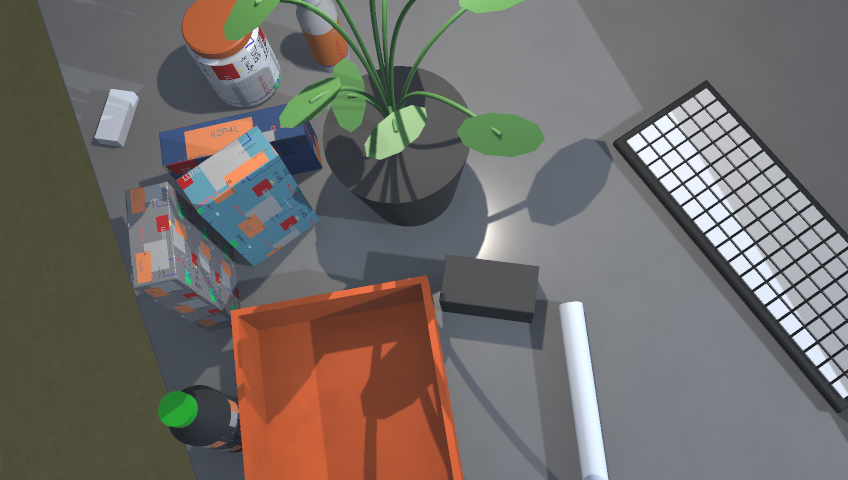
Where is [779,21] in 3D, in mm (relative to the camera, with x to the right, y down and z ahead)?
(414, -255, 932)

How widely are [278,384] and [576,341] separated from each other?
315mm

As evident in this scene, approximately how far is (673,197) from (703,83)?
0.472 feet

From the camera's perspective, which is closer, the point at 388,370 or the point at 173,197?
the point at 173,197

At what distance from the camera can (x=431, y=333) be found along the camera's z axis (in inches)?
30.59

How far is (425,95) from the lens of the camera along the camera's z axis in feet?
2.066

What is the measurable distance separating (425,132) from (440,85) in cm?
5.3

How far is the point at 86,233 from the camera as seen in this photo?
1883mm

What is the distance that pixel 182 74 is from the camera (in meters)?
0.979

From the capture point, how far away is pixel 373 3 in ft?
1.831

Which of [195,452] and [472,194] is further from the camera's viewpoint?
[472,194]

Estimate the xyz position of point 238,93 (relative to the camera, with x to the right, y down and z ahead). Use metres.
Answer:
(-0.213, -0.168, 0.919)

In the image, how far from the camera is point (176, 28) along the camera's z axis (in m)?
1.000

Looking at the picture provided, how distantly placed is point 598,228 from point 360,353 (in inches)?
11.47

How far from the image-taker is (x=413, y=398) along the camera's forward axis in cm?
83.1

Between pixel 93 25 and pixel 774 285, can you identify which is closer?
pixel 774 285

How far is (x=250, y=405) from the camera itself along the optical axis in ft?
2.583

